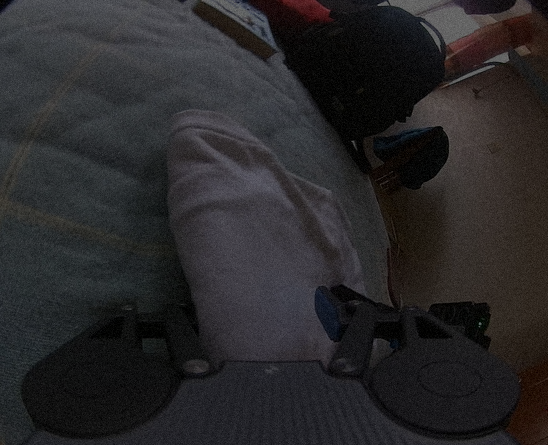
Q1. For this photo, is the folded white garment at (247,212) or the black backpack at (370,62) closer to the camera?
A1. folded white garment

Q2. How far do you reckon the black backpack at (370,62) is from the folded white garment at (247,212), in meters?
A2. 0.608

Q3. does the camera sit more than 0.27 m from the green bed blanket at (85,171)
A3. No

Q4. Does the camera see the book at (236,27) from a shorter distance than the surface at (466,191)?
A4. Yes

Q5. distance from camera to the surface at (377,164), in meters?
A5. 1.298

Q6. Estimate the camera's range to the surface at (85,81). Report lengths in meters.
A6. 0.117

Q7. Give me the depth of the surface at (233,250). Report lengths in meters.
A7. 0.133

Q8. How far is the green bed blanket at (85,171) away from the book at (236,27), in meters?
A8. 0.397

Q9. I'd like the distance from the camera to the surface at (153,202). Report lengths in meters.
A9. 0.141

